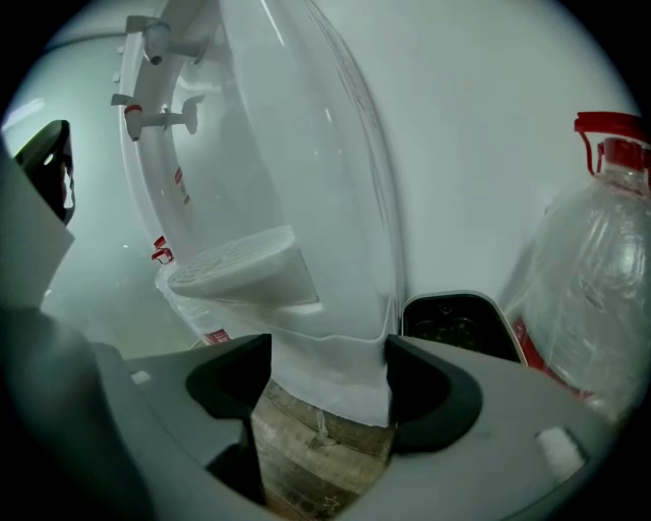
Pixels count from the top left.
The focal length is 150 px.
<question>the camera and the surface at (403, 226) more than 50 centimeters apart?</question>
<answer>no</answer>
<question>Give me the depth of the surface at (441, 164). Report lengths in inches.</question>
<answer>It's 7.5 inches away.</answer>
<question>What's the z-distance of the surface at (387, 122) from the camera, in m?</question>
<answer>Somewhere near 0.198 meters.</answer>
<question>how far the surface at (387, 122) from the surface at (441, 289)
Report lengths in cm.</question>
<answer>approx 34.3 centimeters</answer>
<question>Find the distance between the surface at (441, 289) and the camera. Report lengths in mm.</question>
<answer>About 284 millimeters.</answer>
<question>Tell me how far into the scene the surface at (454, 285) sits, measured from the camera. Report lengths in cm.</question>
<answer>Roughly 26.8 centimeters.</answer>
